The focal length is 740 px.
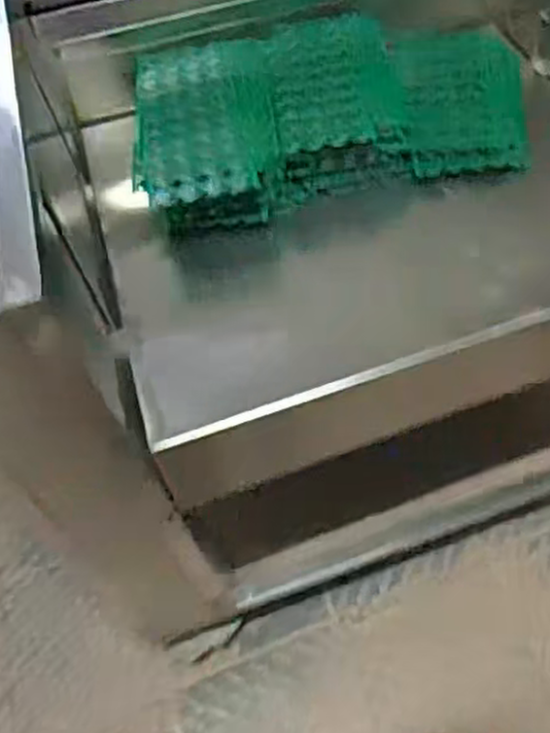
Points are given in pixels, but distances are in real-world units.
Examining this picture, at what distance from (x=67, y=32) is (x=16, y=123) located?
1.491 feet

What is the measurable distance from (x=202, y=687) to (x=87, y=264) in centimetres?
73.4

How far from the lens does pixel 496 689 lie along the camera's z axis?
4.142 feet

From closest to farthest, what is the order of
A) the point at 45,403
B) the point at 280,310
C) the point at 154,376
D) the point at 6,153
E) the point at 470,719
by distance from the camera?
1. the point at 6,153
2. the point at 45,403
3. the point at 154,376
4. the point at 280,310
5. the point at 470,719

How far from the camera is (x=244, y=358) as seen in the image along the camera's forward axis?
3.239 ft

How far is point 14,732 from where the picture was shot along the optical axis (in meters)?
1.318

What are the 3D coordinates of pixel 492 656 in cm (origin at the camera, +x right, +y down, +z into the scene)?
(38.2, 50.7, 128.7)

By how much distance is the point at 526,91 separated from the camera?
3.384ft

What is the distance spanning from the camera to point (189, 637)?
1.239 metres

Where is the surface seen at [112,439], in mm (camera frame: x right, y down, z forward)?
(-182, 82, 873)

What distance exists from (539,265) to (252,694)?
2.778 ft

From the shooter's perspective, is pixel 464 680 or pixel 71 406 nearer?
pixel 71 406

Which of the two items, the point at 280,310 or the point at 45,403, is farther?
the point at 280,310

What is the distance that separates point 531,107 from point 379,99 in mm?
238

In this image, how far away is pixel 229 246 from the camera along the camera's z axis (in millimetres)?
969

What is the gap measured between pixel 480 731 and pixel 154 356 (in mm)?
856

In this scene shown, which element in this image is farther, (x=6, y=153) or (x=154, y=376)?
(x=154, y=376)

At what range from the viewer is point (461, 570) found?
1.355 meters

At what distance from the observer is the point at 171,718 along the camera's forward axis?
125.5 centimetres

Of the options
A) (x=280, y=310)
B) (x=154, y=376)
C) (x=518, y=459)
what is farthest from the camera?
(x=518, y=459)

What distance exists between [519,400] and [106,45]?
92.3 centimetres

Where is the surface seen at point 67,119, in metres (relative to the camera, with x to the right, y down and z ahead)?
(-0.298, -0.360, 1.094)

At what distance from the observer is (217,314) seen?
951 millimetres
